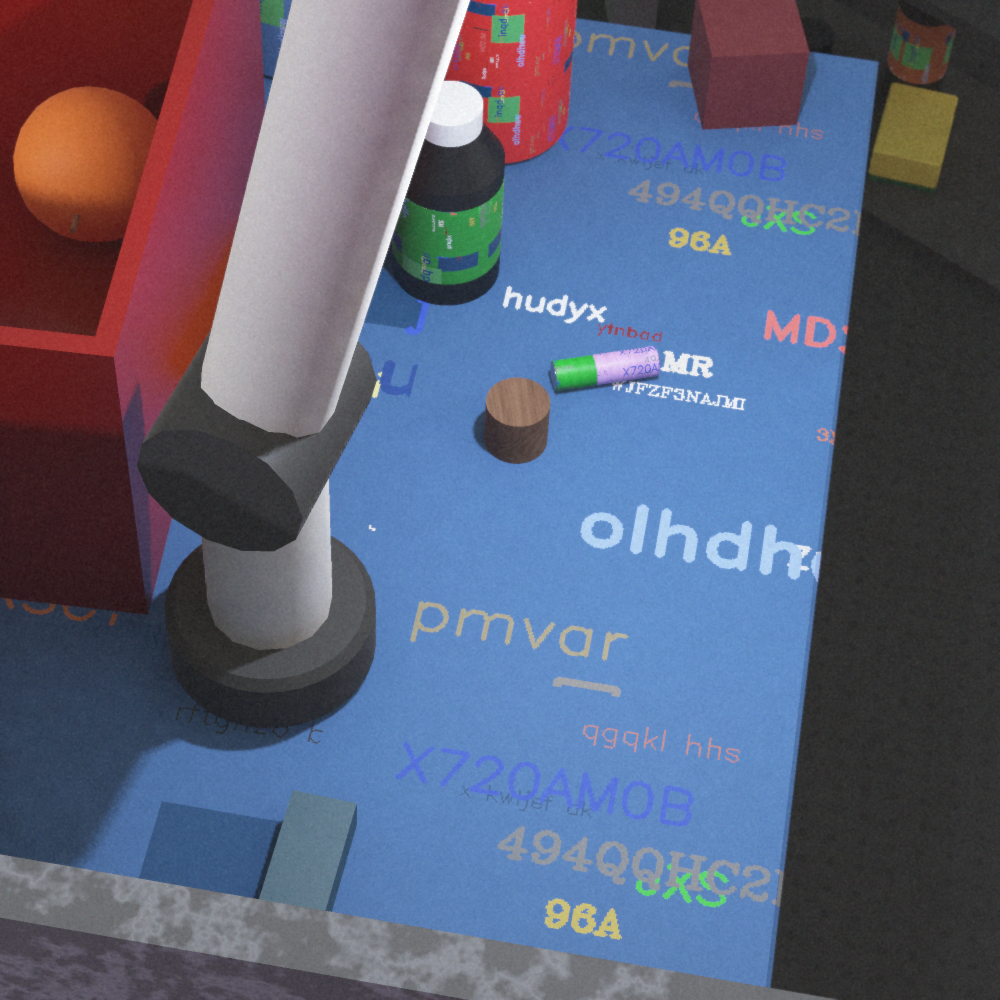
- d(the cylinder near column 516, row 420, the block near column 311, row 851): 0.234 m
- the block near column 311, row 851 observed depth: 0.988 m
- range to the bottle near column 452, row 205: 1.141 m
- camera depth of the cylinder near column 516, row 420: 1.117 m
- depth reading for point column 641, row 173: 1.256 m
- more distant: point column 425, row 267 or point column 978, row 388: Point column 978, row 388
